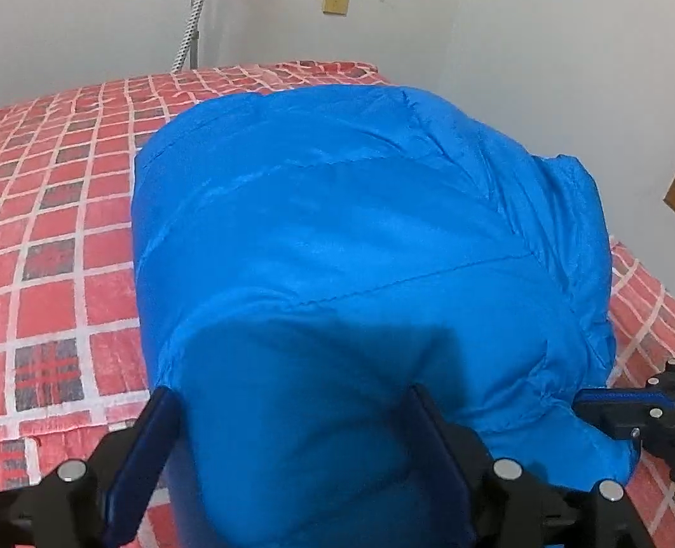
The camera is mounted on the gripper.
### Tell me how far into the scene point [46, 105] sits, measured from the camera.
approx. 495 millimeters

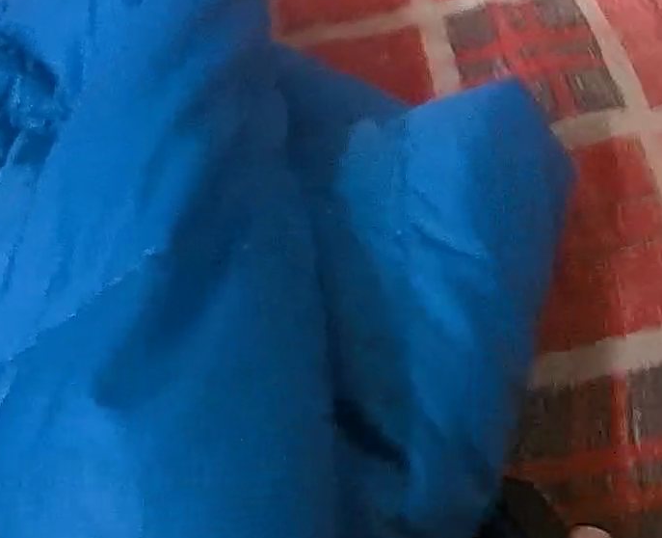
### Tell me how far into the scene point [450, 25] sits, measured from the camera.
approx. 152 millimeters

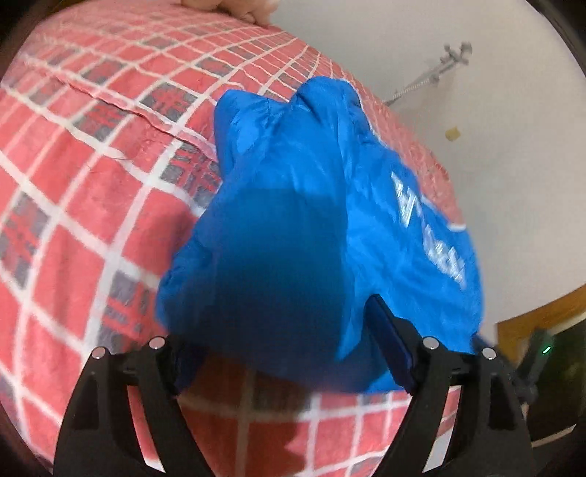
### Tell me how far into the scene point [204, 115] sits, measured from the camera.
approx. 156 millimeters

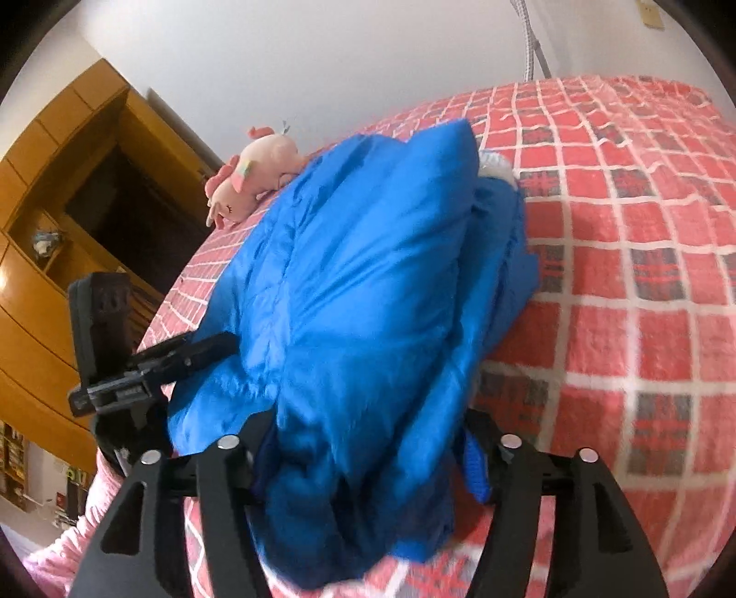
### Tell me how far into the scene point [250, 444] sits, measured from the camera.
approx. 76 millimeters

